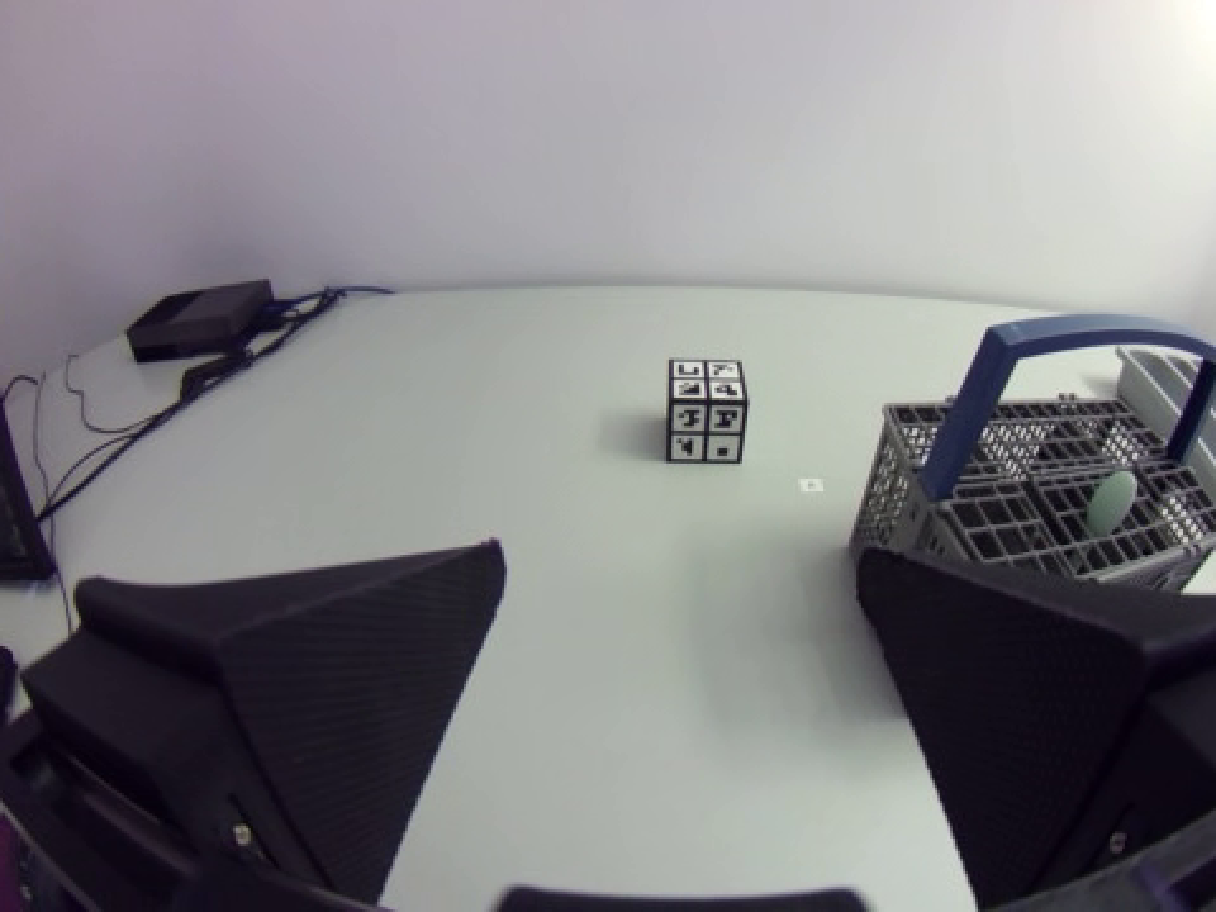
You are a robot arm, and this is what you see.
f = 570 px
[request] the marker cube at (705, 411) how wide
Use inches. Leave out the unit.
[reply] 2.4
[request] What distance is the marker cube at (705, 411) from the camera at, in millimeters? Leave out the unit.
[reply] 429
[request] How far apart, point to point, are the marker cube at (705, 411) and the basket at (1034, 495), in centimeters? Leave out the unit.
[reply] 24.2
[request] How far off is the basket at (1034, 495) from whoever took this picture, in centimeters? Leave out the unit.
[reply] 26.7
